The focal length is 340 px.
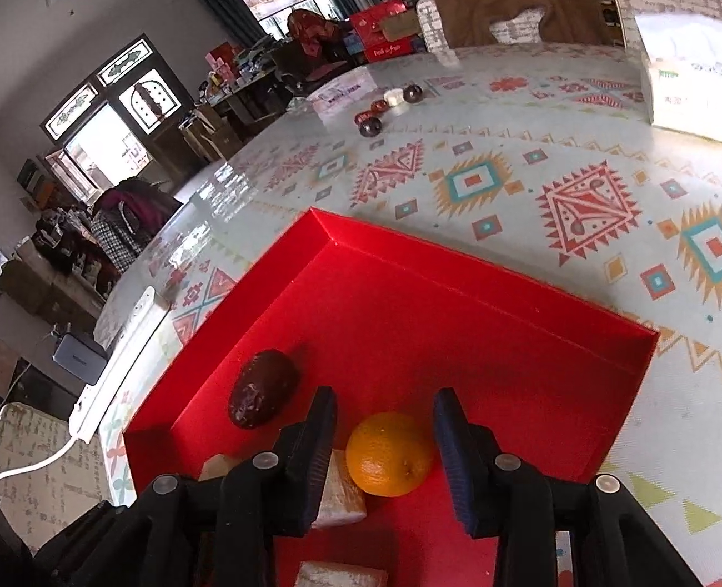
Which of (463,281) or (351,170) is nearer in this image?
(463,281)

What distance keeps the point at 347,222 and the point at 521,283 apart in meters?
0.122

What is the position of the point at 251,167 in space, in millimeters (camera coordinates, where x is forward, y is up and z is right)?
(532, 215, -188)

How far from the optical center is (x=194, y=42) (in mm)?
3536

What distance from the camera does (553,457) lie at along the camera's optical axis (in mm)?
109

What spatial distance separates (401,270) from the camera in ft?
0.691

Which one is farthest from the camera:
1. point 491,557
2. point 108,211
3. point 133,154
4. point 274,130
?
point 133,154

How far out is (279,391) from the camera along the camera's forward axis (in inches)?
7.05

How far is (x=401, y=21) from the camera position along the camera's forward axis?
6.343ft

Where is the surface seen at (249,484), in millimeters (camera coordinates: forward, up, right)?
(67, -44, -26)

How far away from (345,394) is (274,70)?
3.707 m

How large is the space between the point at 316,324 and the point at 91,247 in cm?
360.3

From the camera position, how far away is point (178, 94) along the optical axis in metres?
3.756

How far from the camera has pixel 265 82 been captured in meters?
3.149

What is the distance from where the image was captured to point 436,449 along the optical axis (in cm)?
13.4

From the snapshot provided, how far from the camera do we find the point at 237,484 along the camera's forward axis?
6.6 cm

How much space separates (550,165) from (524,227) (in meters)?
0.072

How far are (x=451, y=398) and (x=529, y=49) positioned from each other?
0.581 metres

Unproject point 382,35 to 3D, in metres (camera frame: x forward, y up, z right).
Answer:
(2.072, 1.990, 0.131)

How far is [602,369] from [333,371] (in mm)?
140

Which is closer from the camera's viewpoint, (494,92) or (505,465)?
(505,465)

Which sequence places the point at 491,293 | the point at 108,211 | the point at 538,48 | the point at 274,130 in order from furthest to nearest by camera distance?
the point at 108,211, the point at 274,130, the point at 538,48, the point at 491,293
